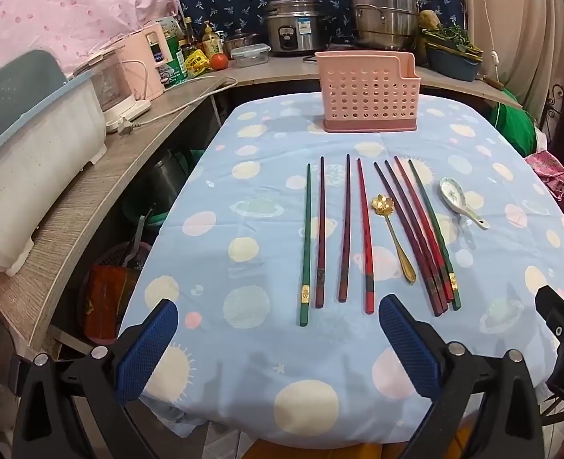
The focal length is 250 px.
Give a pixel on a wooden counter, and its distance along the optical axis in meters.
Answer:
[87, 189], 0.310 meters

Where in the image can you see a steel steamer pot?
[383,9]

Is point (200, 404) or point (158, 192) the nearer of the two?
point (200, 404)

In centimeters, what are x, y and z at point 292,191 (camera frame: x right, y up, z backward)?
(1.4, 5.1, -32.9)

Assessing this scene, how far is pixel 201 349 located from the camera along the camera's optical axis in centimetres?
20.5

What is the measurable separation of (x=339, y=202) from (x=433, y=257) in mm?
135

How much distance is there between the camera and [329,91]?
0.368 metres

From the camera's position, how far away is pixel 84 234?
0.242 m

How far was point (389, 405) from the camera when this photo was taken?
0.148 meters

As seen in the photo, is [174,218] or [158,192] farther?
[158,192]

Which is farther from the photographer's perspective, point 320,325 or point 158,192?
point 158,192

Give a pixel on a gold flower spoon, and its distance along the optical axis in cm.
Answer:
[393,234], 25.9 cm

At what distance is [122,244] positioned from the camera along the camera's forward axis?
0.560 m

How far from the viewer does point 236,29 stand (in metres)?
0.869

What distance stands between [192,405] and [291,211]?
24.4 centimetres

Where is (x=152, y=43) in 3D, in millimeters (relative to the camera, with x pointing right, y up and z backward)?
(-401, 576, -521)

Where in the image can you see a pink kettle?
[147, 61]

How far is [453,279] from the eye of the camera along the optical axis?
0.666ft

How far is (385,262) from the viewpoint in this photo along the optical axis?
238 millimetres

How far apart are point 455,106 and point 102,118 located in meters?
0.848

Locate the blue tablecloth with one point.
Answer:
(275, 350)

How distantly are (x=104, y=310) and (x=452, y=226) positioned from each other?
0.592 m

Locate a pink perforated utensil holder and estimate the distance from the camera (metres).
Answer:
(367,92), 0.354 metres
